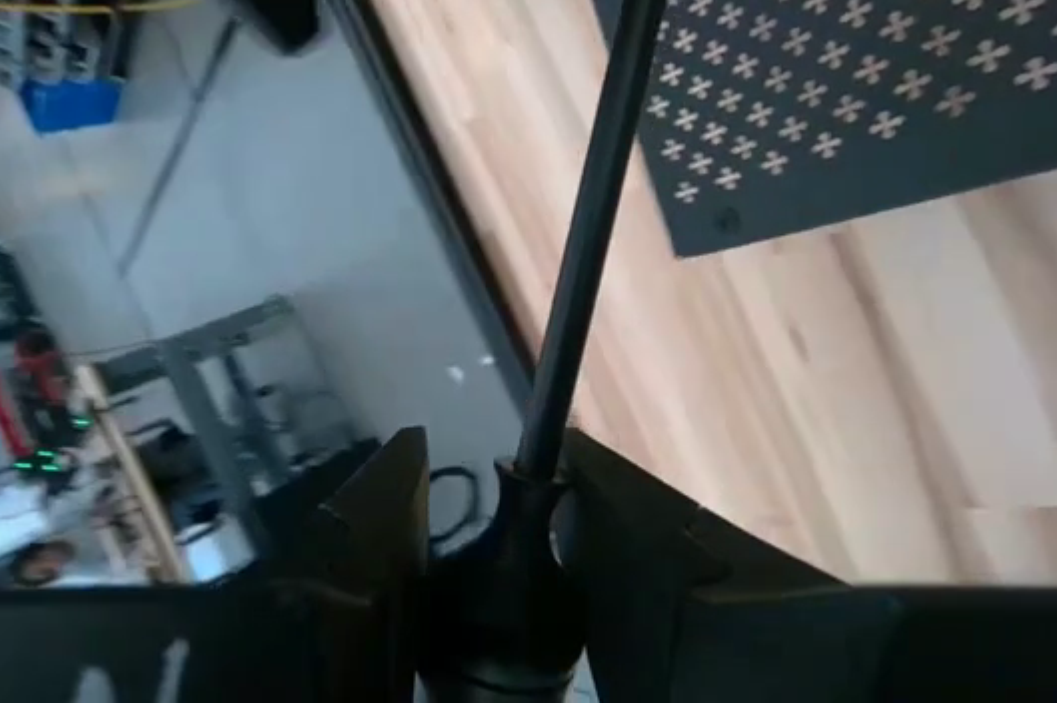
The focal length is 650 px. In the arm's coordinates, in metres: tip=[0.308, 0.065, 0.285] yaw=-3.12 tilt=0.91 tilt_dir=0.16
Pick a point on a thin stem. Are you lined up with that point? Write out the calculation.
Thin stem: pixel (592, 204)
Where the gripper would land if lowered vertically: (1001, 206)
Gap right in the picture: about 0.010 m (measured in the arm's xy plane; from this camera angle, the point appears left of the landing spot)
Gap up in the picture: about 0.045 m
Picture right, in the arm's axes = (cos(yaw), sin(yaw)) = (cos(-3.12), sin(-3.12)) = (-1.000, -0.022)
Picture up, in the arm's axes = (-sin(yaw), cos(yaw)) = (0.022, -1.000)
Move = gap right * picture right + gap up * picture up = 0.010 * (-1.000, -0.022) + 0.045 * (0.022, -1.000) = (-0.009, -0.045) m
Target = tip + move = (0.308, 0.065) + (-0.009, -0.045) = (0.299, 0.020) m
Length of the move = sqrt((-0.009)^2 + (-0.045)^2) = 0.046 m
Lined up (within 0.02 m)? 0.046 >= 0.02, so no
